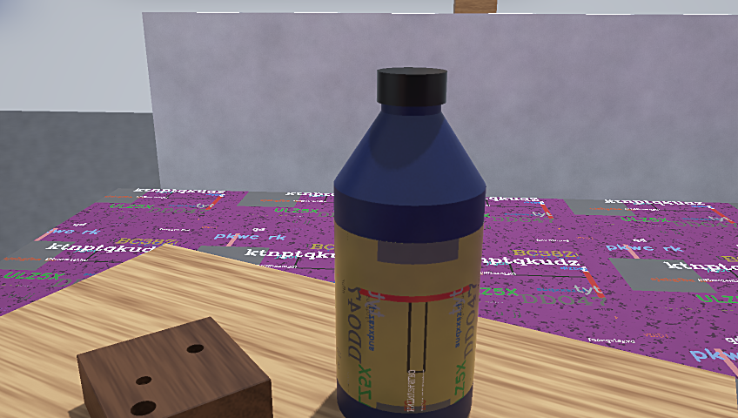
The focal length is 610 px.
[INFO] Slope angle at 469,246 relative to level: 90 degrees
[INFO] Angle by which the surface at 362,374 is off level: 90 degrees
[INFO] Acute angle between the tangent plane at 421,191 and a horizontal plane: 57 degrees
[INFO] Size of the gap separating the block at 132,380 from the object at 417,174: 1.3 in
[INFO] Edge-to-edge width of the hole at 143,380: 0.3 in
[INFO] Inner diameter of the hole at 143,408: 0.4 in
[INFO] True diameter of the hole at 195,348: 0.3 in
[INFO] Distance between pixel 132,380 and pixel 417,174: 6.2 in
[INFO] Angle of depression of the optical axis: 18 degrees
